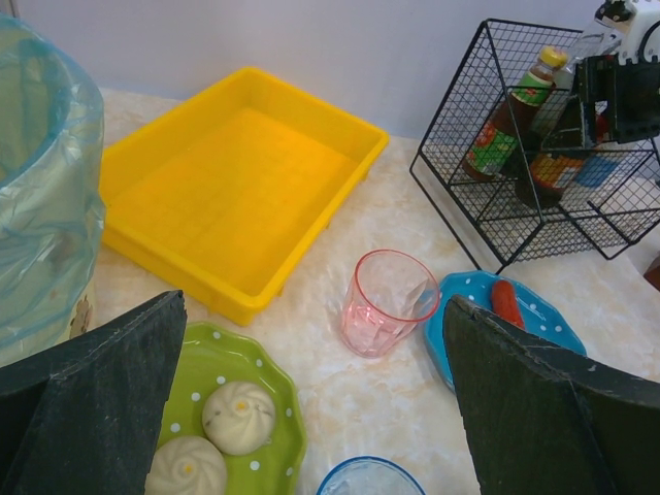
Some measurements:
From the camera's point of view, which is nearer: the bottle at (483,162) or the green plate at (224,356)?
The green plate.
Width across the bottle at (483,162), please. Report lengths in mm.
46 mm.
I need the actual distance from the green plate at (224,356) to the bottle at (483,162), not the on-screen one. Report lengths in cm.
45.7 cm.
